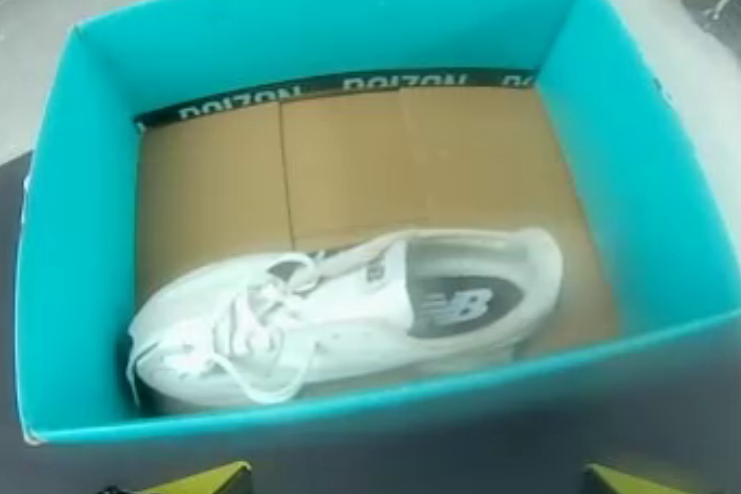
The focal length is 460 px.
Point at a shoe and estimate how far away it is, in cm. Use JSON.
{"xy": [256, 328], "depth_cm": 25.2}
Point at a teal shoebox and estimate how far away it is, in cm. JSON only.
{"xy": [367, 24], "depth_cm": 30.9}
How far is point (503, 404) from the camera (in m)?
0.345
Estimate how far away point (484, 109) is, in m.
0.404
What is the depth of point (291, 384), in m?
0.257
